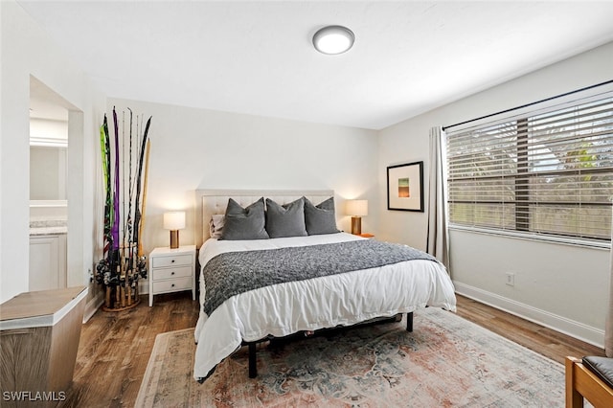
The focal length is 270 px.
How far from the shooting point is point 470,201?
11.0 ft

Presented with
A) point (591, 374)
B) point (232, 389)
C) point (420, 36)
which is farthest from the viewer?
point (420, 36)

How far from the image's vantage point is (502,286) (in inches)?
116

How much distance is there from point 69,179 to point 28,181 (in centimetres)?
81

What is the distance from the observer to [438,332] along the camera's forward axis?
240cm

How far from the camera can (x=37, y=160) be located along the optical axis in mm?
3303

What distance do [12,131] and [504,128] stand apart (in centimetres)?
417

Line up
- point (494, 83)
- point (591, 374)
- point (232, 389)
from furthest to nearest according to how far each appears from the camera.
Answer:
point (494, 83) → point (232, 389) → point (591, 374)

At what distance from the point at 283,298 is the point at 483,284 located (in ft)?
8.53

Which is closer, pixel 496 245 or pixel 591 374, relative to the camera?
pixel 591 374

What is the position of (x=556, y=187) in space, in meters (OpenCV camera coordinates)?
(2.30, -0.15, 2.53)

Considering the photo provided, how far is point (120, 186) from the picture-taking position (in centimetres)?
330

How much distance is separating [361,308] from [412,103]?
2749 millimetres

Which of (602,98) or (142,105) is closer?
(602,98)

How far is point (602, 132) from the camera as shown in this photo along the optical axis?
7.34ft

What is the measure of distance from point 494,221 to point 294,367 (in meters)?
2.66

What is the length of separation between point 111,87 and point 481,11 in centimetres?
349

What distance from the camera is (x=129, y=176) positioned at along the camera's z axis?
332cm

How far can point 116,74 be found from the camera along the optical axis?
2.69 meters

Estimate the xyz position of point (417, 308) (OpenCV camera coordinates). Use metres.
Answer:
(0.88, 0.83, 2.18)

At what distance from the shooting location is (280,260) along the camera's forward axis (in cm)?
212

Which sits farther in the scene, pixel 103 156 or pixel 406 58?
pixel 103 156

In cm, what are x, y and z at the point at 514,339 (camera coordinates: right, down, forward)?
(175, 114, 230)
